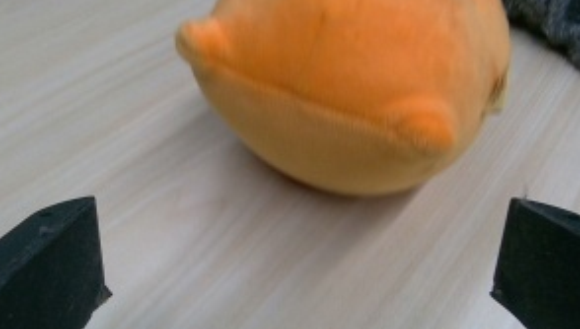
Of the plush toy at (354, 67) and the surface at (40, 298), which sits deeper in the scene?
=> Probably the plush toy at (354, 67).
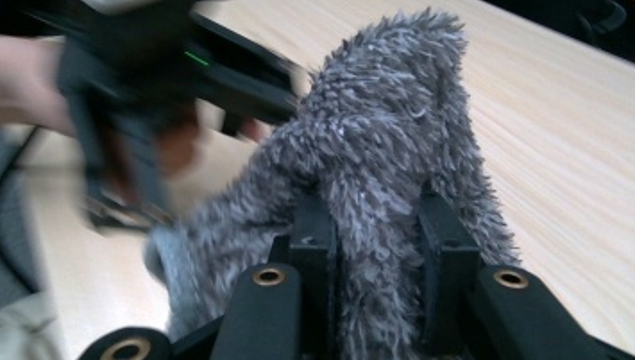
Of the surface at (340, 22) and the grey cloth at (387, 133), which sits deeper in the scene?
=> Probably the surface at (340, 22).
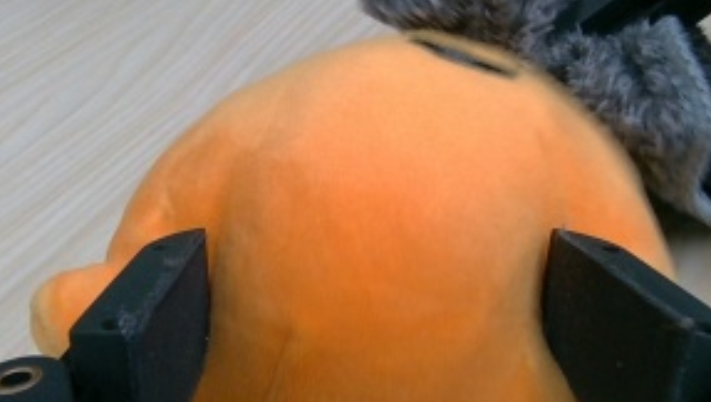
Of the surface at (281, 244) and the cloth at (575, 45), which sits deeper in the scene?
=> Probably the cloth at (575, 45).
